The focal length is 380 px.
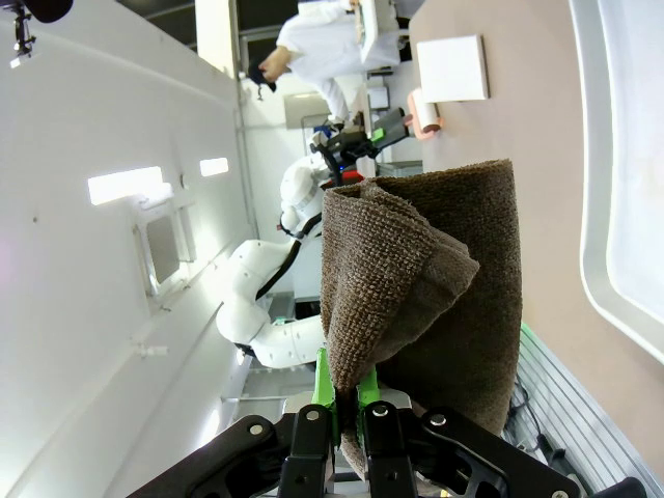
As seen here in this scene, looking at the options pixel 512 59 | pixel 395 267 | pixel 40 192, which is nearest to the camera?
pixel 395 267

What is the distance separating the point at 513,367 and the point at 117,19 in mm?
3559

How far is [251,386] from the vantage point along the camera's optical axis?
4.409 metres

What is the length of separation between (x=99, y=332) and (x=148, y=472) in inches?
41.83

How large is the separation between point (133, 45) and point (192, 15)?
2543 mm

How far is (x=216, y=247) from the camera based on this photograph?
4331 millimetres

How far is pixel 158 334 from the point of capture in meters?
2.762

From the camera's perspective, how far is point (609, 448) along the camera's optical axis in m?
0.428

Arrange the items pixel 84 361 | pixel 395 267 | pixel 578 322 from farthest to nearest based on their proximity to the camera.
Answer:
pixel 84 361
pixel 578 322
pixel 395 267

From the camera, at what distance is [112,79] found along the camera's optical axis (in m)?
2.376

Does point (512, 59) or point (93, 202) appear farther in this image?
point (93, 202)

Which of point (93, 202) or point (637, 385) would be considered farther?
point (93, 202)

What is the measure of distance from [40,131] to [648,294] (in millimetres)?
2514

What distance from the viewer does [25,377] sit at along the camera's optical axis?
1341 millimetres

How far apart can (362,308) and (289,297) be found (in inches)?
235.86

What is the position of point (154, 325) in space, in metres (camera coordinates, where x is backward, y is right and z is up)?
(-2.709, -1.389, -0.532)

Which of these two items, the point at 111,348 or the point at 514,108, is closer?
the point at 514,108

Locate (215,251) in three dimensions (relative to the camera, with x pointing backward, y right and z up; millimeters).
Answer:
(-4266, -1354, 65)

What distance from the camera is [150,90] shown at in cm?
300.6

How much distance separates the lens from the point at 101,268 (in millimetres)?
2173

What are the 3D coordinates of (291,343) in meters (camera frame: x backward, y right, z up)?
(-0.921, -0.101, -0.215)

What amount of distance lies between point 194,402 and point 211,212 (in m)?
2.189

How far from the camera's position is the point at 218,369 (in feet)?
12.551
